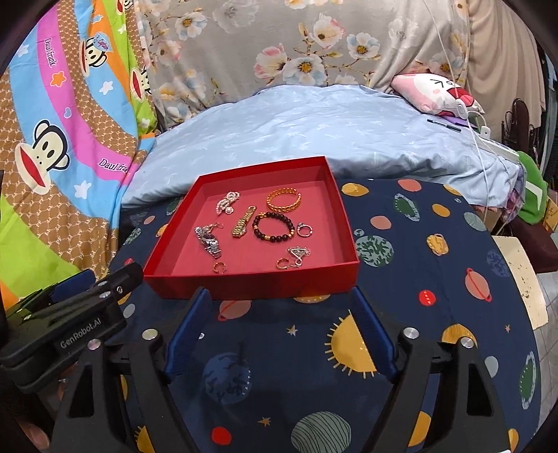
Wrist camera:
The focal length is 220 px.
(1) Depth reading at the silver watch at pixel (209, 240)? I need it in cm. Digits only.
Solution: 29.6
(2) What's the camera's distance to the spot at (377, 340)? I need it in cm. Digits only.
Solution: 7.6
(3) Order the pink plush at pixel (436, 94) and the cloth-covered table at pixel (436, 279) by distance to the camera: which is closest?
Solution: cloth-covered table
(4) What's the distance to the spot at (136, 193) from the camera position? I need it in cm. Digits only.
Solution: 42.7
(5) Depth estimate for the spot at (431, 184), please. I need it in cm. Digits only.
Solution: 33.8
(6) The spot at (261, 213) and the spot at (277, 260): which is further from the camera?
Solution: spot at (261, 213)
(7) Depth of the spot at (121, 340) from the viewer? I need it in cm. Digits only.
Solution: 20.1
